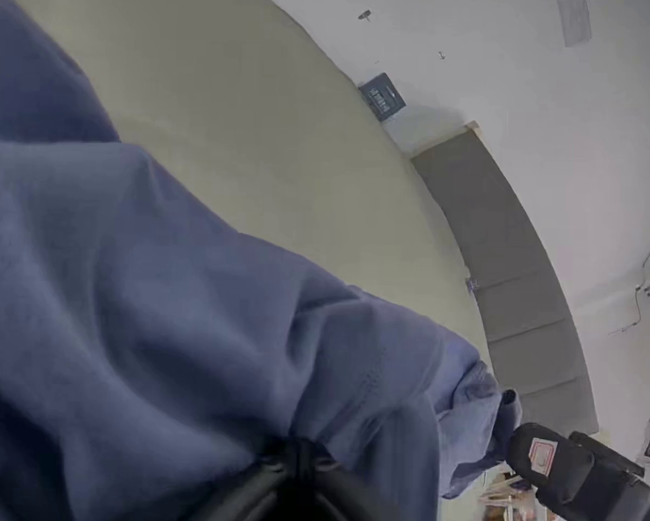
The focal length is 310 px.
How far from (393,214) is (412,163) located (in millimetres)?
858

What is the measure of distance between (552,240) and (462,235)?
1.726 meters

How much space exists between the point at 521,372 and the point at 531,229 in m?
0.438

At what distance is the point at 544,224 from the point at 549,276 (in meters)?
1.507

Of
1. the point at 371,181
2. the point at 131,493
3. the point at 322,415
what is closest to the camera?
the point at 131,493

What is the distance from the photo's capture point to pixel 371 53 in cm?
88.9

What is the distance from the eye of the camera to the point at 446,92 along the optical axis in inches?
41.02

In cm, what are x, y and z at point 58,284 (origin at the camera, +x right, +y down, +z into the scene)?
(-6.6, 0.3, 5.7)

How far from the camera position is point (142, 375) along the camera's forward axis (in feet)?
0.216

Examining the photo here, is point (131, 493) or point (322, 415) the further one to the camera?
point (322, 415)

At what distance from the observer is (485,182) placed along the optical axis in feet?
3.203

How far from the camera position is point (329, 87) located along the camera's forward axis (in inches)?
20.11

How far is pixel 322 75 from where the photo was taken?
1.681 ft

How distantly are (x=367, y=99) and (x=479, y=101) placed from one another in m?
0.476

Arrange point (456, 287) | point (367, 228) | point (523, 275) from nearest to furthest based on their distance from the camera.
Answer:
1. point (367, 228)
2. point (456, 287)
3. point (523, 275)

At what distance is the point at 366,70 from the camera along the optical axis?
946 millimetres

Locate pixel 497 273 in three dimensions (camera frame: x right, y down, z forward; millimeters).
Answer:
(515, 22, 828)

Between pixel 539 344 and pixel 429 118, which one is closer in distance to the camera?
pixel 539 344

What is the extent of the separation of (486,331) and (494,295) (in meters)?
0.110

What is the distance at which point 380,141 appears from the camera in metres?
0.700

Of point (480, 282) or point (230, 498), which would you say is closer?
point (230, 498)

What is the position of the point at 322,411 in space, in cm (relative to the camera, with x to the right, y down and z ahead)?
(0.0, 5.2, 9.7)

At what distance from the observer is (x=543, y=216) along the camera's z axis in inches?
70.36
